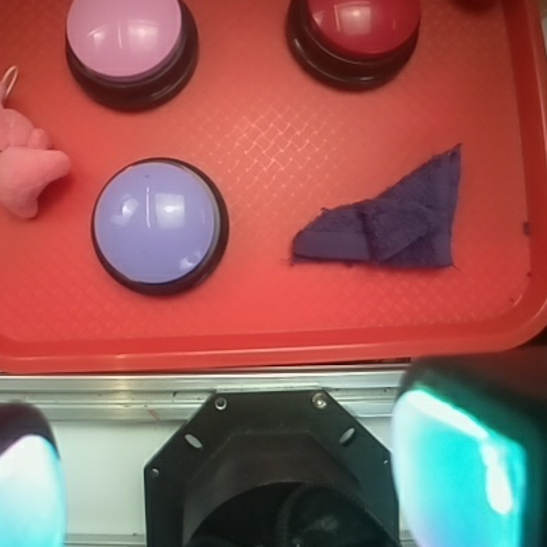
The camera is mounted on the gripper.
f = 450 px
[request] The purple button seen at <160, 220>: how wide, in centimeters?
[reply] about 8 cm
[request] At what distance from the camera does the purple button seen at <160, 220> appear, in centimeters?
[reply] about 26 cm
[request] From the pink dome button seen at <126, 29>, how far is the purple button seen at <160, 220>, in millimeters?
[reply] about 119 mm
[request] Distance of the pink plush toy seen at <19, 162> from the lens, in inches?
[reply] about 10 in
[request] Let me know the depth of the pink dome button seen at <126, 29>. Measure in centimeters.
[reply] about 26 cm
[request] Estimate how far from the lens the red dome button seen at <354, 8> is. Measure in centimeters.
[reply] about 27 cm
